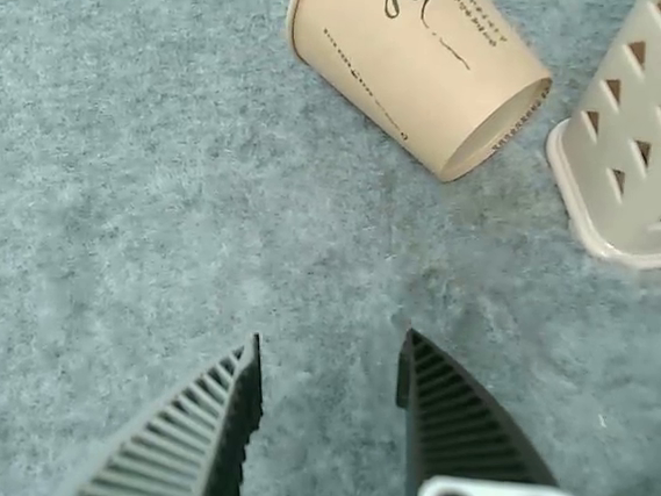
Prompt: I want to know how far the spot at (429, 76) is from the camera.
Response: 17.1 cm

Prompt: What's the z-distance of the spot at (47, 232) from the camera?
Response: 19.7 cm

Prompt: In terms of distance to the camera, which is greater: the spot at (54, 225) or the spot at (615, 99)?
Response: the spot at (54, 225)

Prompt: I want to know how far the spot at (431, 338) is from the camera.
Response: 17.7 cm

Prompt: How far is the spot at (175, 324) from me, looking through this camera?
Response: 18.1 cm

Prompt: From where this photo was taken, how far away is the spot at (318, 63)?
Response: 19.8 cm

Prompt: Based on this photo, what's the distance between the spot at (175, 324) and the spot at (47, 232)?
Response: 6.5 cm

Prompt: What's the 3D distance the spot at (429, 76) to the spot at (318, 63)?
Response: 4.7 cm

